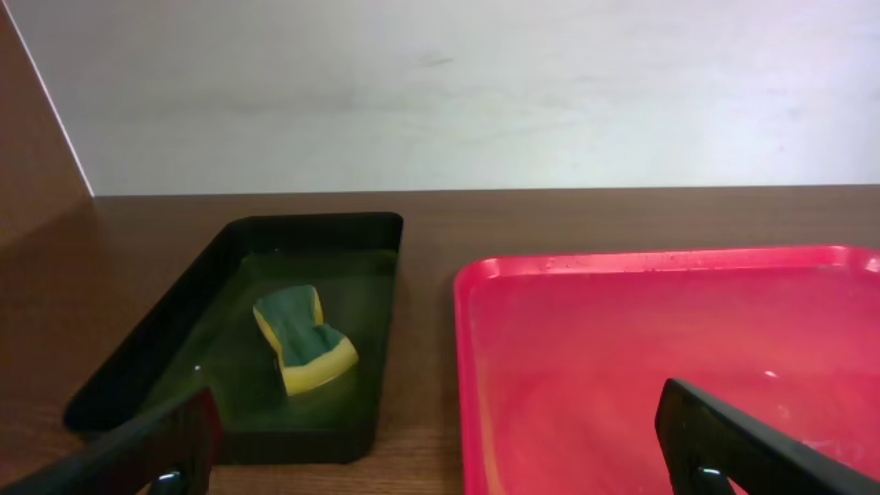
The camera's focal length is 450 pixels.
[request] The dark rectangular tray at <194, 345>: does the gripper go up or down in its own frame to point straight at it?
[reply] It's down in the gripper's frame.
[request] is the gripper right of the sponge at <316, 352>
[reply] Yes.
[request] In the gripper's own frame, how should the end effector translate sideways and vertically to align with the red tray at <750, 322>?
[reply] It's 10.1 in right and 5.6 in down.
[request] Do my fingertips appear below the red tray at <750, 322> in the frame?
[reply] Yes.
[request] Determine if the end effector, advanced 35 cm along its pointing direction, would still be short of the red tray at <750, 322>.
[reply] No.
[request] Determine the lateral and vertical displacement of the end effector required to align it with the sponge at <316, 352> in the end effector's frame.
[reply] It's 3.4 in left and 5.2 in down in the gripper's frame.
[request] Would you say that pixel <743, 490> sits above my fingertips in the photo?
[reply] No.
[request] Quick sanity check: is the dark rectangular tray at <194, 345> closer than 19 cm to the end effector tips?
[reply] No.
